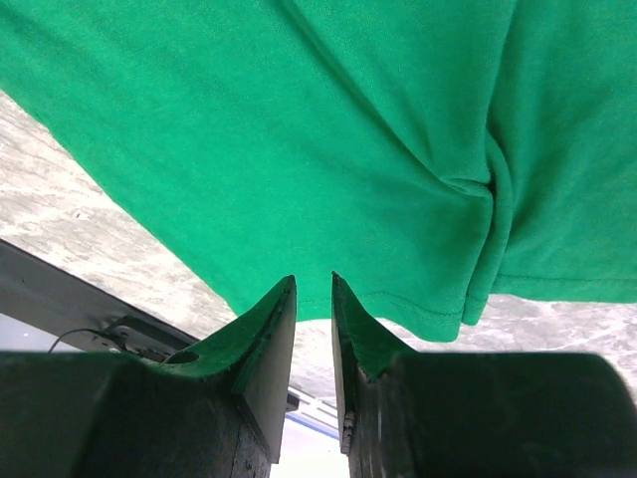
What is the distance between the camera and pixel (444, 323), in cm? -> Around 22 cm.
Depth-wise, which is further back, pixel (518, 23) or pixel (592, 315)? -> Pixel (592, 315).
I'd like the distance from the camera to pixel (312, 40). Answer in cm. -> Around 13 cm.
Check whether the distance from the camera to pixel (154, 245) is below 9.8 cm. -> No.
Give the depth of pixel (481, 356) relative to the camera. Answer in cm. -> Around 3 cm.
